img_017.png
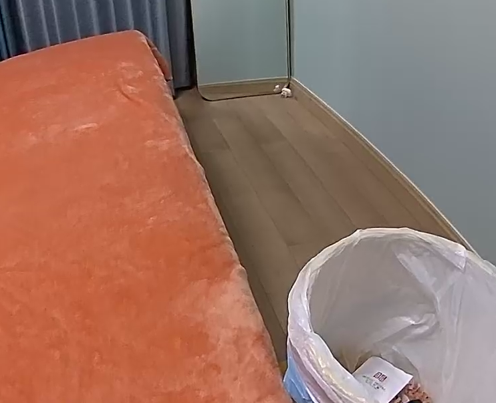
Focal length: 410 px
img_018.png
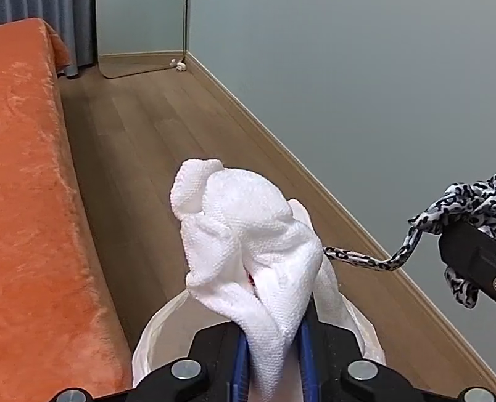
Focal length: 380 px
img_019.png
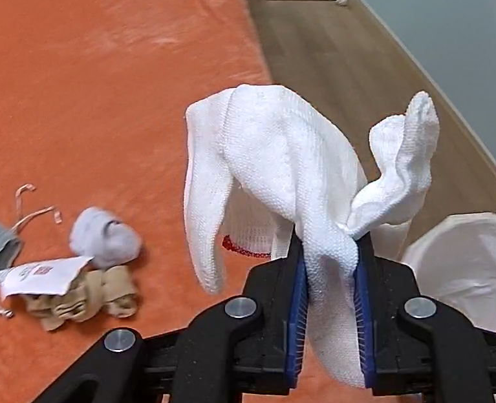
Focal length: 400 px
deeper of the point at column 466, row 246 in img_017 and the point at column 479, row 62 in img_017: The point at column 466, row 246 in img_017.
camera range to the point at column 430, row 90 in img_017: 118.1 centimetres.
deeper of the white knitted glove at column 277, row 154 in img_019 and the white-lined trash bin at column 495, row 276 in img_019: The white-lined trash bin.
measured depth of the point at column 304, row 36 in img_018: 115.8 centimetres.
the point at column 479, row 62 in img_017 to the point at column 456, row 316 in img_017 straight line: 82.9 centimetres.
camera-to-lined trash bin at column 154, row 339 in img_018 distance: 36.0 centimetres.
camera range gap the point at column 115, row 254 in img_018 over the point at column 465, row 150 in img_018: 28.0 centimetres.
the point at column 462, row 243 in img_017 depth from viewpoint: 112.7 centimetres.
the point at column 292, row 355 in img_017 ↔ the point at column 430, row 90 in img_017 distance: 112.1 centimetres.
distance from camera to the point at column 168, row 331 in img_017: 36.1 centimetres.
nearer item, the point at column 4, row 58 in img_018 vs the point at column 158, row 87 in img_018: The point at column 4, row 58 in img_018.
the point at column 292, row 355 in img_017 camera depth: 32.4 centimetres.
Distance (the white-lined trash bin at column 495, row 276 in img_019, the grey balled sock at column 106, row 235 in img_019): 48.4 centimetres.
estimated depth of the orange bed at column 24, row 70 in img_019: 58.1 centimetres.
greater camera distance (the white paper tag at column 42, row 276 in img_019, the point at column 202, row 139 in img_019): The white paper tag at column 42, row 276 in img_019.
